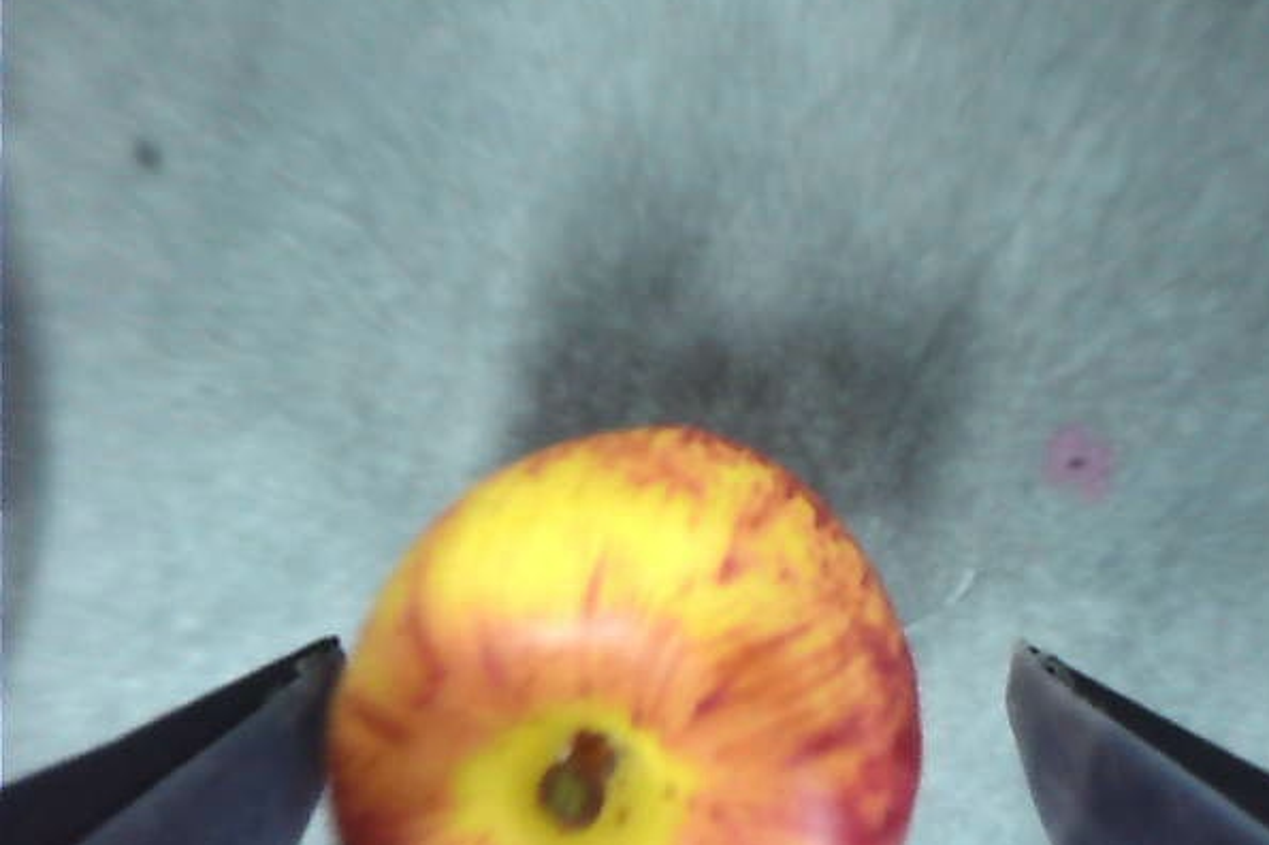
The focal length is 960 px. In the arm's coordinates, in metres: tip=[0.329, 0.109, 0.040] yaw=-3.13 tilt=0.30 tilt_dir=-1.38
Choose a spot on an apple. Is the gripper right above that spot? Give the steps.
Apple: at (628, 696)
Spot straight below the gripper: (698, 664)
Gap right in the picture ~ -0.006 m
Gap up in the picture ~ 0.005 m (measured in the arm's xy plane; from this camera angle, the point appears below the landing spot)
Picture right, in the arm's axes = (cos(yaw), sin(yaw)) = (cos(-3.13), sin(-3.13)) = (-1.000, -0.012)
Picture up, in the arm's axes = (-sin(yaw), cos(yaw)) = (0.012, -1.000)
Move = gap right * picture right + gap up * picture up = -0.006 * (-1.000, -0.012) + 0.005 * (0.012, -1.000) = (0.006, -0.005) m
Goal = tip + move = (0.329, 0.109) + (0.006, -0.005) = (0.335, 0.104) m
Distance to move = sqrt(0.006**2 + (-0.005)**2) = 0.008 m
Lined up (within 0.02 m)? 0.008 < 0.02, so yes
